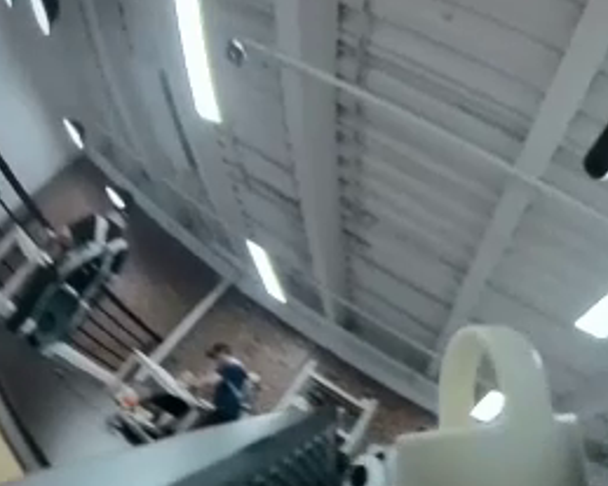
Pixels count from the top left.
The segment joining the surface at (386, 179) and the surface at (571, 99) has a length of 5.4 ft.
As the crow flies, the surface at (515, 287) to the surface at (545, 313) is 1.2 ft.
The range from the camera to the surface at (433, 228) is 8.8 ft.
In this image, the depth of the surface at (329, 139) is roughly 8.9 ft.
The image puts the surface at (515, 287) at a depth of 8.1 ft.
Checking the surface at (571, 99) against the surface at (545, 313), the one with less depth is the surface at (571, 99).
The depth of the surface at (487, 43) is 4.8 ft.
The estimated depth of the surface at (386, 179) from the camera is 8.8 ft.
